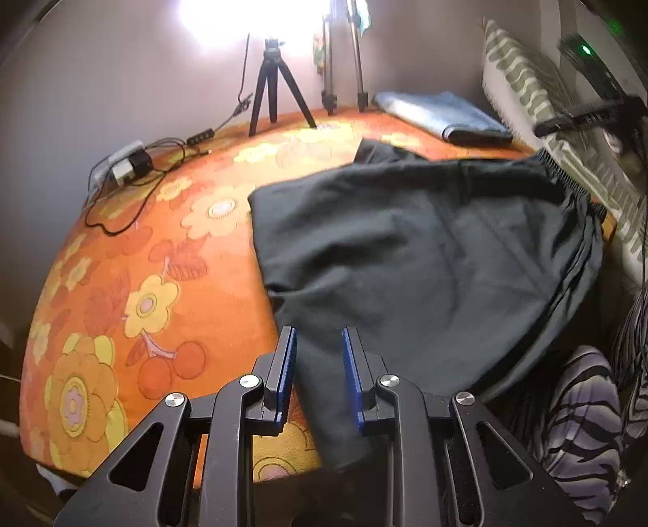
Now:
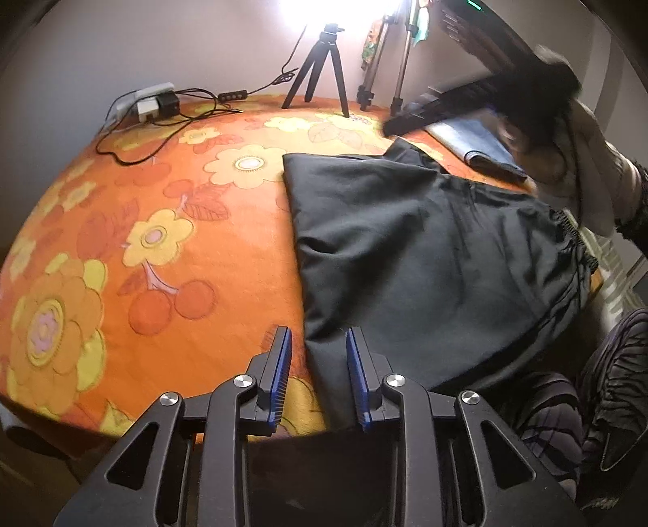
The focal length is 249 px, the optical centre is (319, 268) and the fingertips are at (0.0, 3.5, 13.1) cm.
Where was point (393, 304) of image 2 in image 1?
[379, 328]
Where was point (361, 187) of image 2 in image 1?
[328, 206]
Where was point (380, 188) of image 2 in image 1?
[349, 201]
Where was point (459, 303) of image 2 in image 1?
[453, 308]
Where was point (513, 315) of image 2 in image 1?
[518, 305]
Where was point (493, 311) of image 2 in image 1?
[495, 306]
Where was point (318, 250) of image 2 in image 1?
[289, 289]
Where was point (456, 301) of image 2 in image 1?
[450, 307]
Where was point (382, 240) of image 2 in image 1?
[357, 259]
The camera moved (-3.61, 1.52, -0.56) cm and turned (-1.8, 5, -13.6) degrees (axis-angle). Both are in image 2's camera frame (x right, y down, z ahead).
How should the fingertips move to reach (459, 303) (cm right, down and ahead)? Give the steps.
Match in image 1: (453, 308)
Lens distortion: too large to triangulate
Depth by eye ≈ 16.4 cm
Right of the camera ≈ 10.4 cm
Down from the camera ≈ 2.6 cm
From the fingertips = (right, down, depth) - fingertips = (10.4, 2.6, 16.4) - (0.0, 3.5, 13.1) = (10.4, -0.9, 3.3) cm
Would closing now pinch that exact spot? no
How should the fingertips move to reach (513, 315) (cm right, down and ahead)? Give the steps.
Match in image 1: (518, 305)
Lens distortion: too large to triangulate
Depth by eye ≈ 15.7 cm
Right of the camera ≈ 15.9 cm
Down from the camera ≈ 3.9 cm
From the fingertips = (right, down, depth) - fingertips = (15.9, 3.9, 15.7) - (0.0, 3.5, 13.1) = (15.9, 0.4, 2.6) cm
Would closing now pinch that exact spot? no
